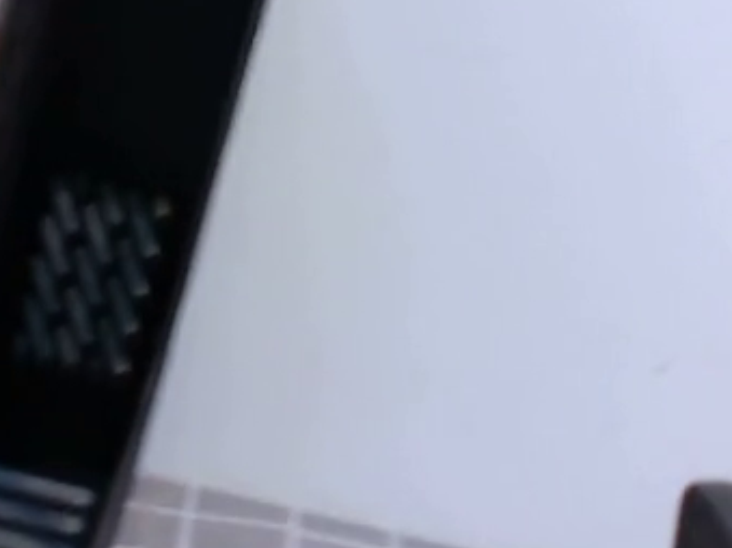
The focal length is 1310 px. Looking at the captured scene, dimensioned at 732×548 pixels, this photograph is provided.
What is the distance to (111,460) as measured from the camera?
57.7cm

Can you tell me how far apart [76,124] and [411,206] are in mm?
147

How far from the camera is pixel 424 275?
58.0 centimetres

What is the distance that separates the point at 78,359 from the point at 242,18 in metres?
0.17

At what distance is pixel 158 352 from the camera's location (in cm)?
46.2

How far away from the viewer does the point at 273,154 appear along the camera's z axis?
1.826ft

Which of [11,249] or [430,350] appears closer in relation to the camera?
[11,249]

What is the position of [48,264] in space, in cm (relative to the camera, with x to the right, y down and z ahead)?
(-13.6, -0.4, 55.2)

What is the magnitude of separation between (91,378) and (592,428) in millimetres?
227

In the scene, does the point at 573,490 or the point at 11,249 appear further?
the point at 573,490

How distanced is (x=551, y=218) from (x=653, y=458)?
4.98 inches

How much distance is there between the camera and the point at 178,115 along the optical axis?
0.53 metres

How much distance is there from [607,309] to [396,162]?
4.58 inches

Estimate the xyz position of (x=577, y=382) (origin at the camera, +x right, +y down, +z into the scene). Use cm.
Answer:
(9.4, 4.9, 60.3)

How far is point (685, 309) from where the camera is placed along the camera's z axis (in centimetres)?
59.4

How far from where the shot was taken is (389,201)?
0.57 metres

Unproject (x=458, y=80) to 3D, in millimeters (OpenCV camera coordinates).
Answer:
(39, -81, 551)

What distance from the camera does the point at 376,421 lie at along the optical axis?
603 millimetres

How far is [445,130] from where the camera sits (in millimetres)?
558

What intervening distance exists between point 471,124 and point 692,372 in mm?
154
